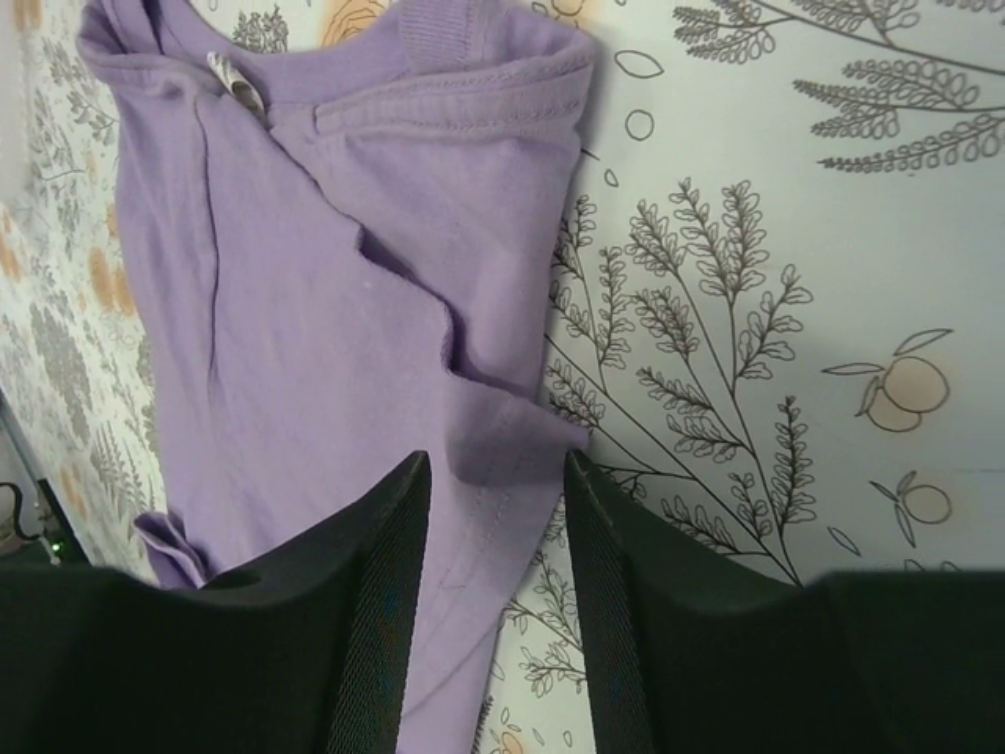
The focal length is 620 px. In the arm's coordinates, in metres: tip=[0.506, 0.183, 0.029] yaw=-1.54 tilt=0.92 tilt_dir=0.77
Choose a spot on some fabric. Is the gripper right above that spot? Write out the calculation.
Fabric: pixel (336, 259)
Where the gripper would land: (524, 452)
Error right in the image ≈ -0.066 m
Error up in the image ≈ 0.046 m
Image right, in the arm's axes = (cos(yaw), sin(yaw)) = (cos(-1.54), sin(-1.54)) = (0.031, -1.000)
Image up, in the arm's axes = (-sin(yaw), cos(yaw)) = (1.000, 0.031)
Move = error right × image right + error up × image up = -0.066 × (0.031, -1.000) + 0.046 × (1.000, 0.031) = (0.044, 0.067) m
Target = tip + move = (0.506, 0.183) + (0.044, 0.067) = (0.550, 0.250) m
Length of the move = √(0.044² + 0.067²) = 0.080 m
Lined up (within 0.02 m)? 0.080 ≥ 0.02, so no
